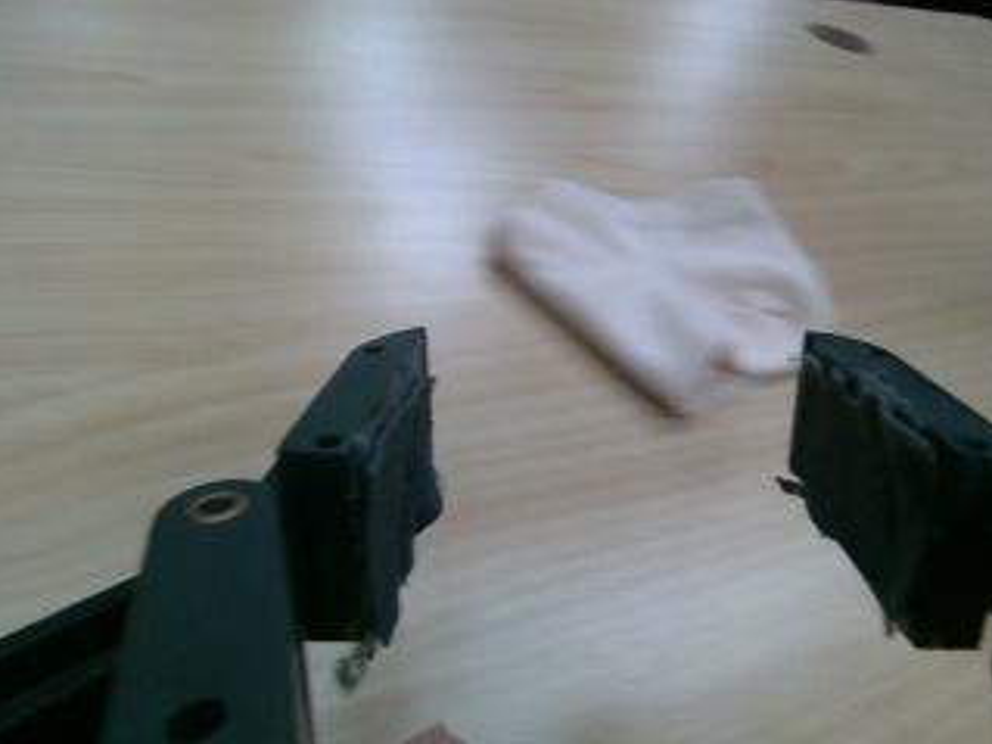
Could you tell me the width of the fabric near (x=676, y=278), in mm?

88

What distance separates the fabric near (x=676, y=278) from the camera, in mm?

209

